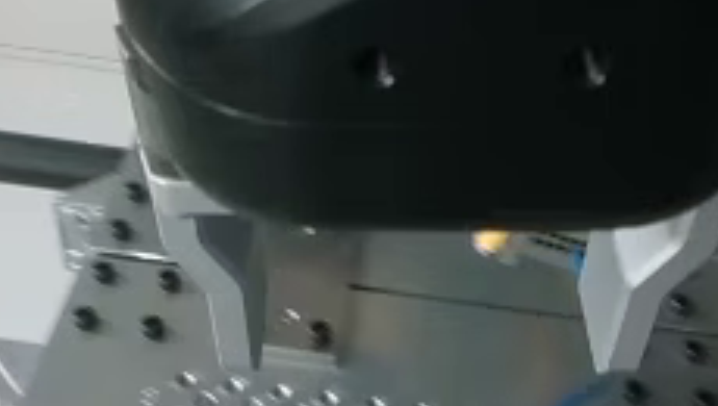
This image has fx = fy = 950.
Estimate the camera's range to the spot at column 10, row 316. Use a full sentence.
The depth of the spot at column 10, row 316 is 140.6 centimetres.
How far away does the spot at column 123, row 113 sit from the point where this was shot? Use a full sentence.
The z-distance from the camera to the spot at column 123, row 113 is 172.1 centimetres.
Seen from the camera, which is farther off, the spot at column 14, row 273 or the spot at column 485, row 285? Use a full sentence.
Between the spot at column 14, row 273 and the spot at column 485, row 285, the object deeper in the scene is the spot at column 14, row 273.
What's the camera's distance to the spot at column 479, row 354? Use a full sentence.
Measured from the camera, the spot at column 479, row 354 is 41.9 centimetres away.
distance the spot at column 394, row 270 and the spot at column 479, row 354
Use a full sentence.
The vector from the spot at column 394, row 270 to the spot at column 479, row 354 has a length of 6.3 centimetres.
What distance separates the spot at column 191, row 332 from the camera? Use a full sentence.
In camera coordinates, the spot at column 191, row 332 has a depth of 41.4 centimetres.
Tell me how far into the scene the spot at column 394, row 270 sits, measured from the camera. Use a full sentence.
From the lens, the spot at column 394, row 270 is about 45.8 centimetres away.
